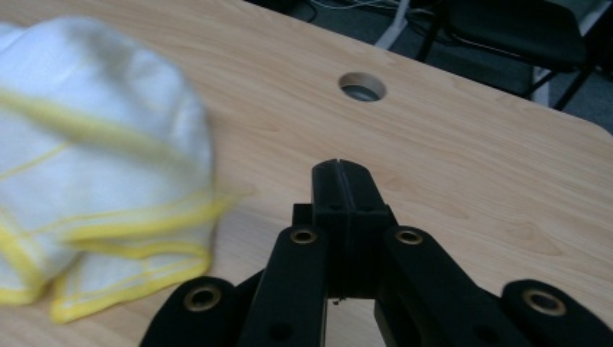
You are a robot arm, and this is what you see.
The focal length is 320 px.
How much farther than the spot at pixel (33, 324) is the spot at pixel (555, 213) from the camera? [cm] 8 centimetres
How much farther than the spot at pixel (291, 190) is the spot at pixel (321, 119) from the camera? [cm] 5 centimetres
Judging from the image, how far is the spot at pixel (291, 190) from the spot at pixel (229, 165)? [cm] 5 centimetres
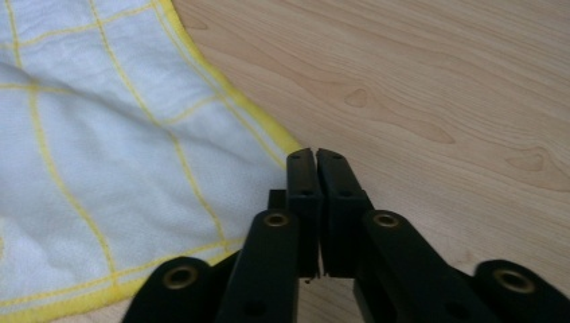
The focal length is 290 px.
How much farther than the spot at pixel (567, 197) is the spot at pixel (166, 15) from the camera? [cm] 4 centimetres
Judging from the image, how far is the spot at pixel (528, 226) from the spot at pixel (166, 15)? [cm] 24 centimetres
